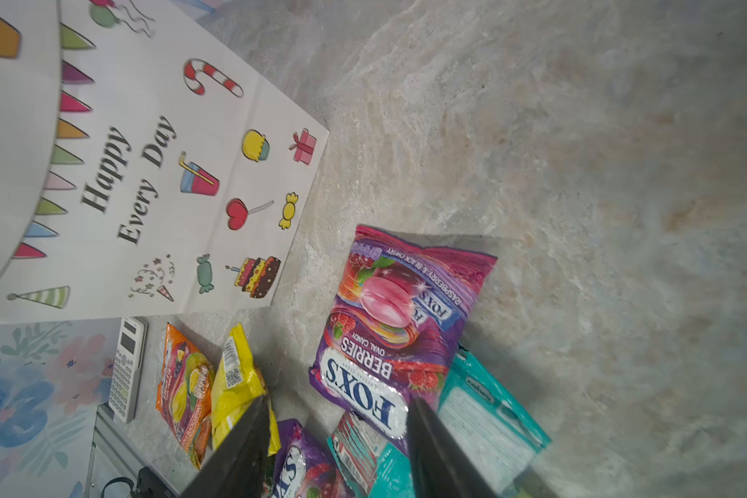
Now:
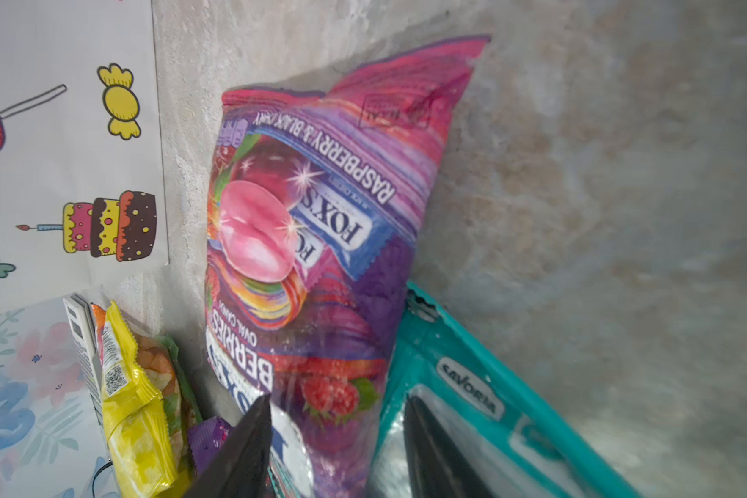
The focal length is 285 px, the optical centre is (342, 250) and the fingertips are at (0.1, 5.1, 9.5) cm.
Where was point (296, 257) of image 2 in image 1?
[412, 318]
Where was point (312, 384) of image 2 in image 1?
[415, 374]
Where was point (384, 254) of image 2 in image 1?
[456, 324]
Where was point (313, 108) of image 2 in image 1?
[427, 260]
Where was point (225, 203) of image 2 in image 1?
[369, 286]
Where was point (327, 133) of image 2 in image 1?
[435, 273]
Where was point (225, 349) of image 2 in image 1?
[353, 358]
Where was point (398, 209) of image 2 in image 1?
[463, 308]
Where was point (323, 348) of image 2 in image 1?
[425, 358]
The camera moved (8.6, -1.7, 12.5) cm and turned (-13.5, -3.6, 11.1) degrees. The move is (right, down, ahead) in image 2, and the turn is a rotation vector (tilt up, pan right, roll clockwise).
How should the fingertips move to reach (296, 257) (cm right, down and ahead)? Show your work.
Same point in image 1: (412, 318)
Lens distortion: small
With the camera's turn undone = (412, 318) rotated by (13.5, 3.6, -11.1) degrees = (435, 234)
Parallax in x = 435 - 296 = 139 px
Pixels from centre = 435 - 342 = 93 px
Depth = (focal length × move right - pixels from centre × move ahead) / parallax = (285 × 8.6 - 93 × 12.5) / 139 = (2451 - 1162.5) / 139 = 1288.5 / 139 = 9.3 cm
Right of the camera = (x - centre x) × depth / focal length = (296 - 342) × 9.3 / 285 = -1.5 cm
Down from the camera = (y - centre y) × depth / focal length = (257 - 250) × 9.3 / 285 = 0.2 cm
Offset = (right, down, depth) - fingertips = (-1.5, 0.2, 9.3) - (0.1, 5.1, 9.5) = (-1.6, -4.9, -0.2) cm
Would closing now pinch that exact spot? no
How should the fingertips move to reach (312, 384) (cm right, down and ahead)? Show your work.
Same point in image 1: (415, 374)
Lens distortion: small
With the camera's turn undone = (415, 374) rotated by (13.5, 3.6, -11.1) degrees = (444, 285)
Parallax in x = 444 - 312 = 132 px
Pixels from centre = 444 - 342 = 102 px
Depth = (focal length × move right - pixels from centre × move ahead) / parallax = (285 × 8.6 - 102 × 12.5) / 132 = (2451 - 1275) / 132 = 1176 / 132 = 8.9 cm
Right of the camera ≈ -0.9 cm
Down from the camera ≈ 3.9 cm
Offset = (right, down, depth) - fingertips = (-0.9, 3.9, 8.9) - (0.1, 5.1, 9.5) = (-1.0, -1.2, -0.6) cm
Would closing now pinch that exact spot? maybe
